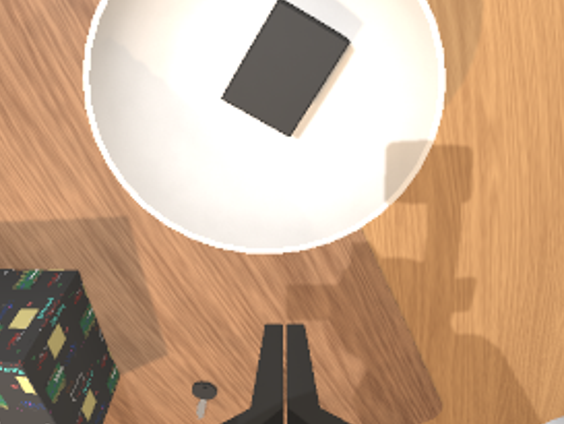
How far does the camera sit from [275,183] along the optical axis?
10.11 inches

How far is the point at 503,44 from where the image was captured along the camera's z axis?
23.5 centimetres

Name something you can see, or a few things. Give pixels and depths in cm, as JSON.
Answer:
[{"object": "box", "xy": [17, 362], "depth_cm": 22.7}, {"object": "block", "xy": [286, 67], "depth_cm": 21.5}, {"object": "bowl", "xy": [199, 42], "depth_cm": 23.3}, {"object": "key", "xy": [203, 394], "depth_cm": 36.2}]

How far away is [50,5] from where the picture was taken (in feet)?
0.742

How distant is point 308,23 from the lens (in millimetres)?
205

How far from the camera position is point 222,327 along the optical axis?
330mm

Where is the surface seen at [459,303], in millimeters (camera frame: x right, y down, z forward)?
(127, 67, 321)

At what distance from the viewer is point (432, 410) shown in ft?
1.240

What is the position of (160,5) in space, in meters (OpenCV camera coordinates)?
(-0.059, -0.099, 0.208)

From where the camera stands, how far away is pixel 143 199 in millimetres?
224

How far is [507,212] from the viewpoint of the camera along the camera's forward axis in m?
0.286
